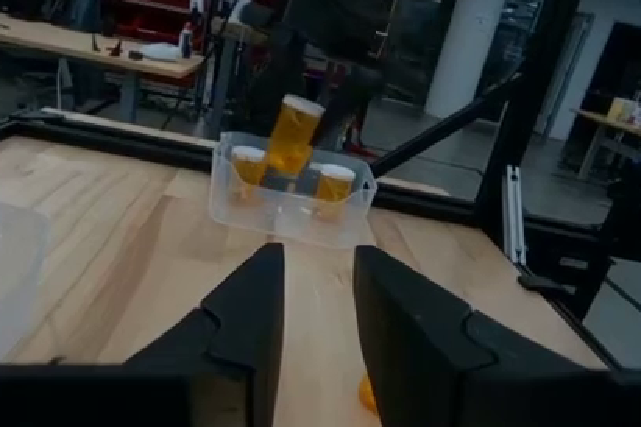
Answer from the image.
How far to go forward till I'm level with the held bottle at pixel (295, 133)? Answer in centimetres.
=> 38.5 centimetres ahead.
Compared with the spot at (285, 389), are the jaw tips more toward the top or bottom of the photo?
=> The jaw tips are closer to the top edge than the spot at (285, 389).
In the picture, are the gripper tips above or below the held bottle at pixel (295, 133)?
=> In the picture, the gripper tips are below the held bottle at pixel (295, 133).
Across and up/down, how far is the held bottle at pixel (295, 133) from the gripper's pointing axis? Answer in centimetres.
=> Shift 0.4 centimetres right and 6.7 centimetres down.
